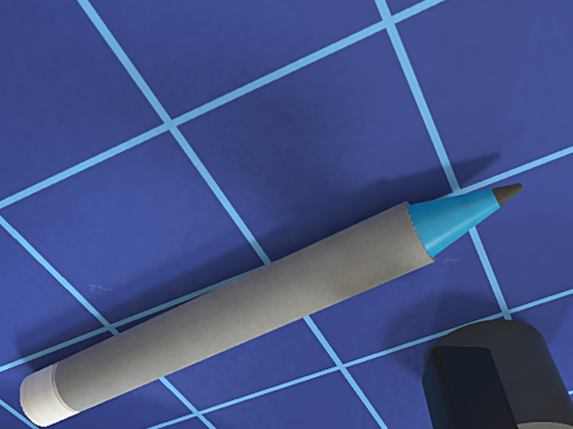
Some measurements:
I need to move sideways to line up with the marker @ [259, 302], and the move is 1.1 cm right.
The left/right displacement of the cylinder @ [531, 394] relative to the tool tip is 6.6 cm right.
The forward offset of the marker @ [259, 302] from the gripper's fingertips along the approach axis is 0.8 cm.
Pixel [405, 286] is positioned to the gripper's right.
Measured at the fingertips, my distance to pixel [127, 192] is 3.4 cm.
